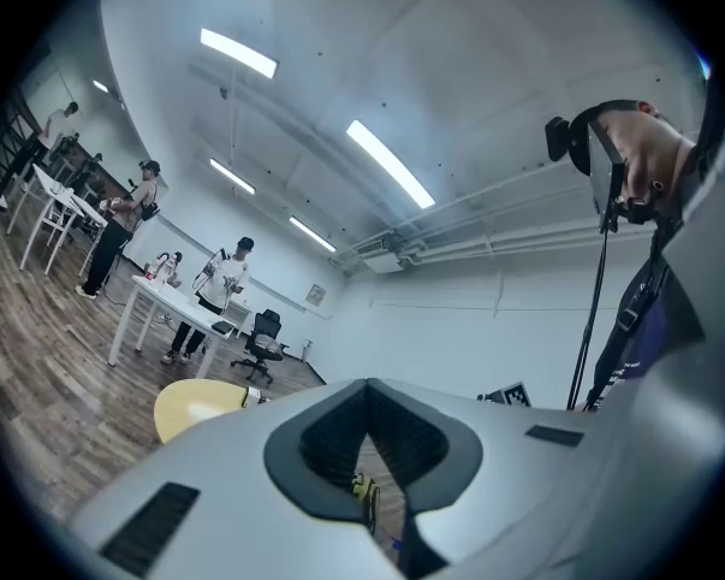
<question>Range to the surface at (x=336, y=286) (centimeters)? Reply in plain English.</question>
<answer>The depth of the surface at (x=336, y=286) is 645.0 cm.</answer>
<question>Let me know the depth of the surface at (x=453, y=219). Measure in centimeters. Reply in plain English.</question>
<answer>From the lens, the surface at (x=453, y=219) is about 311.3 cm away.</answer>
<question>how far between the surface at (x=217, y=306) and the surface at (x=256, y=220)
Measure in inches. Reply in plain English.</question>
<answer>Straight-line distance, the surface at (x=217, y=306) to the surface at (x=256, y=220): 158.6 in.</answer>
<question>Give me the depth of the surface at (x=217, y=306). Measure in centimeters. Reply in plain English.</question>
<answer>From the viewpoint of this photo, the surface at (x=217, y=306) is 205.6 cm away.</answer>
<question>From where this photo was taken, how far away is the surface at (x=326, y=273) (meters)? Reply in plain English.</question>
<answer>The depth of the surface at (x=326, y=273) is 6.288 m.</answer>
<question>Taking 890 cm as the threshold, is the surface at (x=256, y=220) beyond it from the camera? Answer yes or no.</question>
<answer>No</answer>
